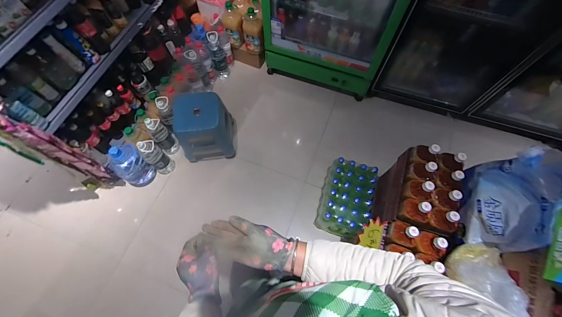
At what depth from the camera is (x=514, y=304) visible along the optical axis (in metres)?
0.57

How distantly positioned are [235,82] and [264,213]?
98.6 cm

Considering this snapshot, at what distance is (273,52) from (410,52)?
0.82m

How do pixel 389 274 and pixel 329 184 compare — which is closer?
pixel 389 274

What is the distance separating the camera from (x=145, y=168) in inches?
57.52

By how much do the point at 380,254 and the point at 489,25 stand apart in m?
1.42

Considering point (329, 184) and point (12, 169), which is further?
point (12, 169)

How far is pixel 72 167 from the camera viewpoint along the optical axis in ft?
4.27

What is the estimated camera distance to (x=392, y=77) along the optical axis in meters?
1.58

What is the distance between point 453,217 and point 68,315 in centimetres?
177.5

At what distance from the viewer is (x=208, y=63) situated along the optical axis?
164.1 cm

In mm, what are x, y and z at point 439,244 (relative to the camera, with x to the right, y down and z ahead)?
(486, 262, 770)

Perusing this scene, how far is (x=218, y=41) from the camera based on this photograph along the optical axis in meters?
1.61

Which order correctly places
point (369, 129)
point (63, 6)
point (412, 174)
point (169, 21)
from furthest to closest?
point (369, 129), point (169, 21), point (63, 6), point (412, 174)

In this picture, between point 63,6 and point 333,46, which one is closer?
point 63,6

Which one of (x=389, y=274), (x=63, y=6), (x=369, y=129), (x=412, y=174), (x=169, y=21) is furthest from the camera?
(x=369, y=129)

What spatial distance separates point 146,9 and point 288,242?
59.03 inches

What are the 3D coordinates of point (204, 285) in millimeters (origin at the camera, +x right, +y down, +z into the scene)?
(-142, 235, 467)

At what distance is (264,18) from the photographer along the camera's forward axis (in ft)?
4.82

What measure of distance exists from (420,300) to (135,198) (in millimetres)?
1508

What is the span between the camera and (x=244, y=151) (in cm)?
162.4

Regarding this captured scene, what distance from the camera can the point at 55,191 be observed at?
1.49m

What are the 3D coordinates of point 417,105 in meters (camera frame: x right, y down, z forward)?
(0.893, -0.346, 1.646)
